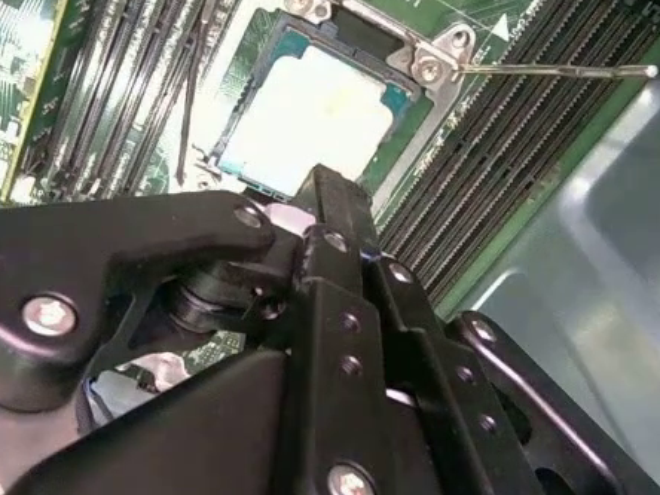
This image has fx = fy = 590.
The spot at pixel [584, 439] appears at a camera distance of 4.1 in.
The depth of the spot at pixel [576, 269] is 7.8 in.
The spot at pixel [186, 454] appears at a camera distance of 2.5 in.
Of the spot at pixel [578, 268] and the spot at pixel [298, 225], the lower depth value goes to the spot at pixel [298, 225].
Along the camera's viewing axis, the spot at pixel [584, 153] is 8.4 in out.
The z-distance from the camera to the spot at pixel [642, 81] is 7.8 in.
